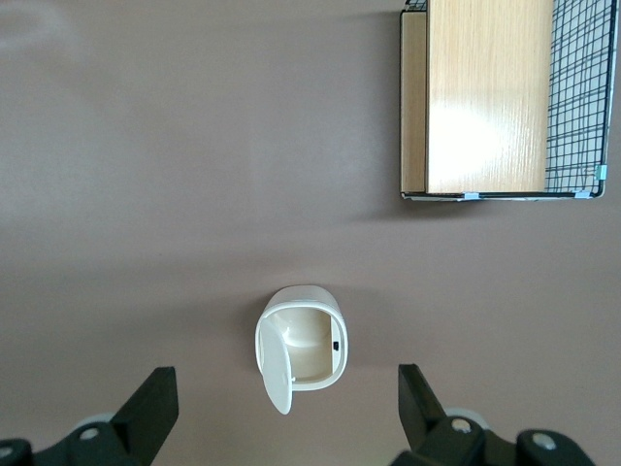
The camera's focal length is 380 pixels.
How far does the lid at (277, 361) sit to either side of the jaws?
Roughly 1.8 inches left.
How far must I push the gripper forward so the fingertips line up with the lid at (277, 361)?
Around 14.1 inches to go.
